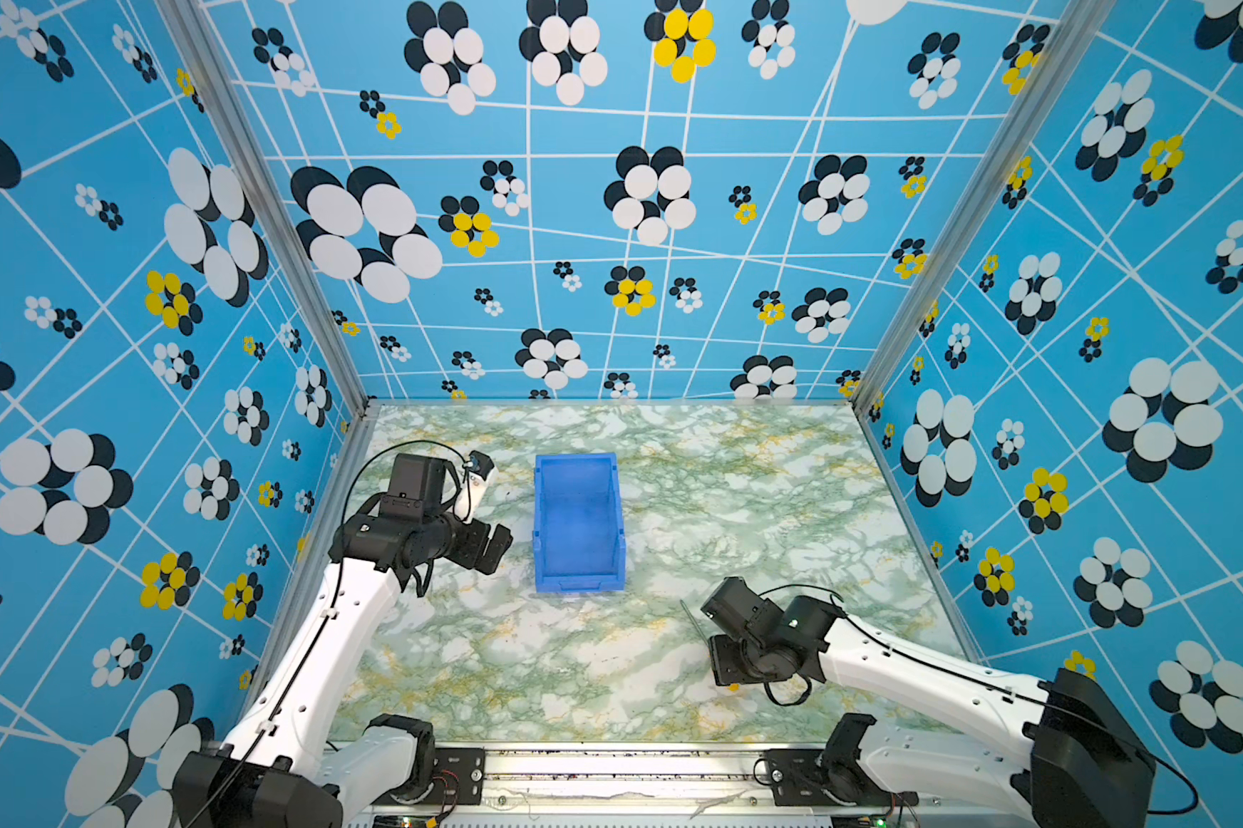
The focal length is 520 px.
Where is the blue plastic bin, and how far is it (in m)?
(577, 518), 1.027 m
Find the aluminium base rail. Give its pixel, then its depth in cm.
(549, 799), 73.5 cm
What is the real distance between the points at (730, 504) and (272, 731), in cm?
85.0
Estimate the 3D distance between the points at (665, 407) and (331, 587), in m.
0.881
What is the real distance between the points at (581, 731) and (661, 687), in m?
0.141
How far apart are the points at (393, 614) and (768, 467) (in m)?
0.790
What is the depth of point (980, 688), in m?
0.462
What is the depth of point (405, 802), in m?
0.721
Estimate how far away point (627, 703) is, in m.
0.818
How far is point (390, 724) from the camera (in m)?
0.662
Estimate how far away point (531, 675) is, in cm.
84.5
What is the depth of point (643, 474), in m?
1.096
